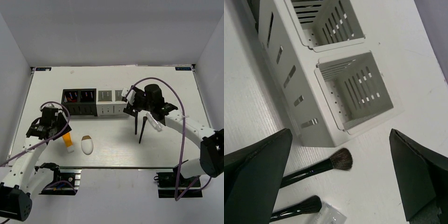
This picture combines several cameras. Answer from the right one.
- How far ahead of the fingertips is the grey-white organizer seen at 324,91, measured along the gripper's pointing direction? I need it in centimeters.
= 5.3
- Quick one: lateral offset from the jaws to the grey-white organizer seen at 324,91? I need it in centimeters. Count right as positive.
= -1.7
